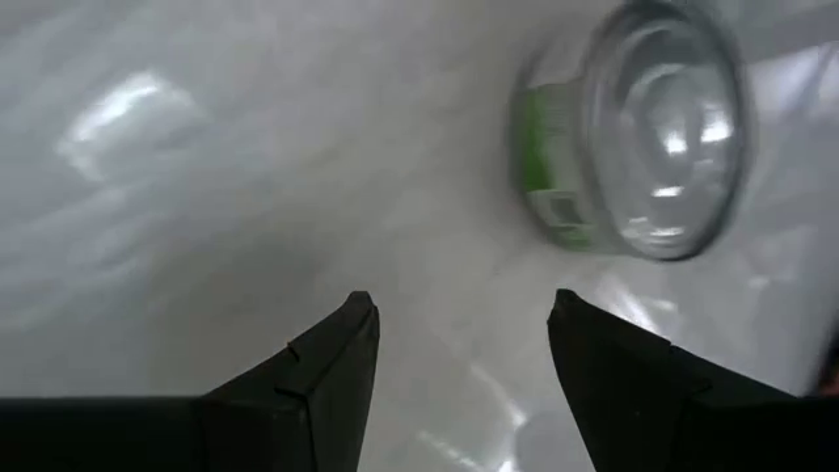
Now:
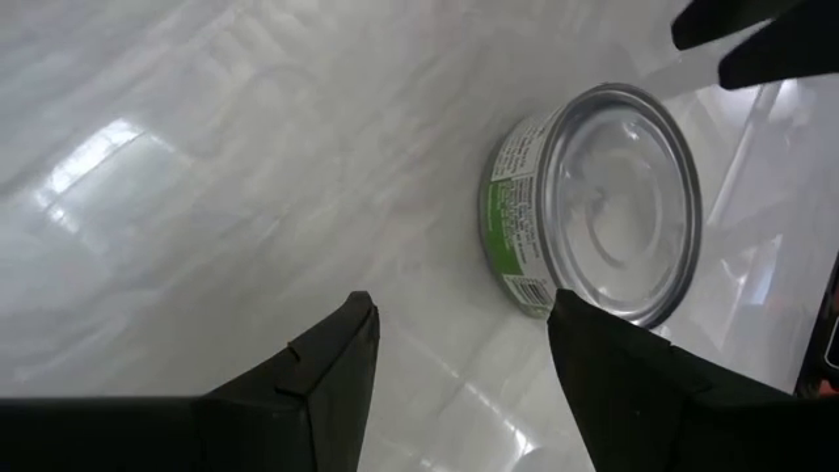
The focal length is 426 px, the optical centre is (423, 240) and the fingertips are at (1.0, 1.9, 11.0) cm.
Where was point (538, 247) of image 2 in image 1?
[574, 157]
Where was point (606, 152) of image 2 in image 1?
[655, 67]
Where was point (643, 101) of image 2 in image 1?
[694, 14]
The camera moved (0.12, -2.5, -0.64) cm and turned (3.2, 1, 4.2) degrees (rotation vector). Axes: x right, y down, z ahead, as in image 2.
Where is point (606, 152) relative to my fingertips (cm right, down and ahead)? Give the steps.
Match in image 1: (655, 67)
Lens distortion: small
Corrected for the turn = (655, 67) rotated by (-3.2, -1, -4.2) degrees = (629, 80)
Disparity in y = 80 - 152 = -72 px
Pixels from centre = 80 - 240 = -160 px
Depth = (focal length * move down - pixels from centre * move ahead) / disparity = (426 * (-2.5) - (-160) * (-0.64)) / (-72) = (-1065 - 102.4) / (-72) = -1167.4 / (-72) = 16.2 cm
Right of the camera = (x - centre x) * depth / focal length = (606 - 423) * 16.2 / 426 = 7.0 cm
Down from the camera = (y - centre y) * depth / focal length = (152 - 240) * 16.2 / 426 = -3.3 cm
From the fingertips = (right, down, depth) - fingertips = (7.0, -3.3, 16.2) - (1.0, 1.9, 11.0) = (6.0, -5.2, 5.2) cm
Would the fingertips close on that exact spot? no
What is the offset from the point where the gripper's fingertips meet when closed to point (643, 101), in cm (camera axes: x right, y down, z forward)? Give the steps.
Match in image 1: (694, 14)
Lens distortion: small
Corrected for the turn = (694, 14) rotated by (-3.2, -1, -4.2) degrees = (661, 28)
Disparity in y = 28 - 101 = -73 px
Pixels from centre = 28 - 240 = -212 px
Depth = (focal length * move down - pixels from centre * move ahead) / disparity = (426 * (-2.5) - (-212) * (-0.64)) / (-73) = (-1065 - 135.68) / (-73) = -1200.68 / (-73) = 16.4 cm
Right of the camera = (x - centre x) * depth / focal length = (643 - 423) * 16.4 / 426 = 8.5 cm
Down from the camera = (y - centre y) * depth / focal length = (101 - 240) * 16.4 / 426 = -5.4 cm
From the fingertips = (right, down, depth) - fingertips = (8.5, -5.4, 16.4) - (1.0, 1.9, 11.0) = (7.5, -7.3, 5.4) cm
Would the fingertips close on that exact spot? no
